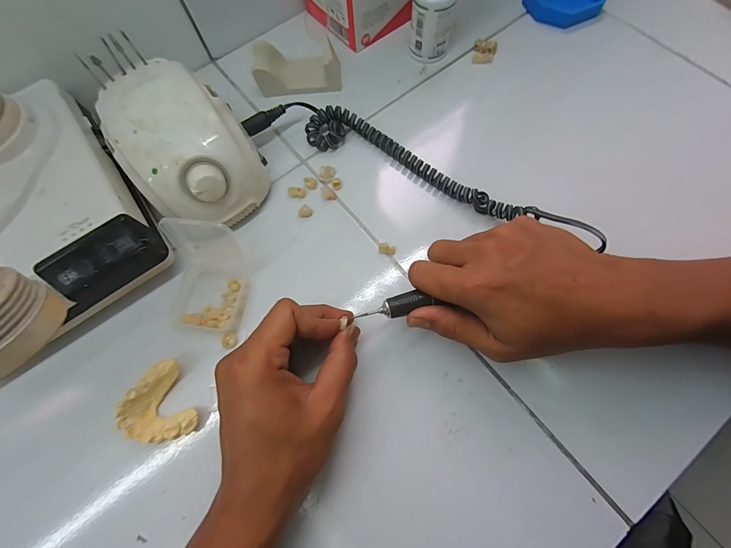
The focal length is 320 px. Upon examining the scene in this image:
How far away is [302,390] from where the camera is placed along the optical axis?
0.211 m

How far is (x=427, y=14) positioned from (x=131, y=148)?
0.999 ft

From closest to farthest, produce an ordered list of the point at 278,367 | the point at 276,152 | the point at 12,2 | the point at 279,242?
1. the point at 278,367
2. the point at 279,242
3. the point at 276,152
4. the point at 12,2

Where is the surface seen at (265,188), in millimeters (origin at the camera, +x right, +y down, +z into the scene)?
(-97, -83, 314)

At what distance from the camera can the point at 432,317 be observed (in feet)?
0.770

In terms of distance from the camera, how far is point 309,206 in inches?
12.46

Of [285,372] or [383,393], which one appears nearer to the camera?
[285,372]

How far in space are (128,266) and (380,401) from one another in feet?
0.758

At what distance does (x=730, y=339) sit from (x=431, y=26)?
36.5 cm

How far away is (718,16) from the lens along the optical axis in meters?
0.391

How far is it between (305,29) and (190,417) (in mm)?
448

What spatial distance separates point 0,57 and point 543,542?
0.724 m

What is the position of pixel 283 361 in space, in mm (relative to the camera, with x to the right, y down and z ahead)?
(-52, 56, 205)

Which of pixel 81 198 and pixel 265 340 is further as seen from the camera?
pixel 81 198

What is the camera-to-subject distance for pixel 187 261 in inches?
11.29

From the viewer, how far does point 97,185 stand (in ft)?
0.847

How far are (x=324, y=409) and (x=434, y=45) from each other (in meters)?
0.383

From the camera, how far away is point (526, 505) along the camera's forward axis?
0.231 meters

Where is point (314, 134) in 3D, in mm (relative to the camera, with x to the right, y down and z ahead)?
(-53, -146, 336)

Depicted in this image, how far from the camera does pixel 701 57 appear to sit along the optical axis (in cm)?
44.0

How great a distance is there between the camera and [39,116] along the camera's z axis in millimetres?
274

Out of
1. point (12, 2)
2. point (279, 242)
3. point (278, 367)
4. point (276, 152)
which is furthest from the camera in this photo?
point (12, 2)
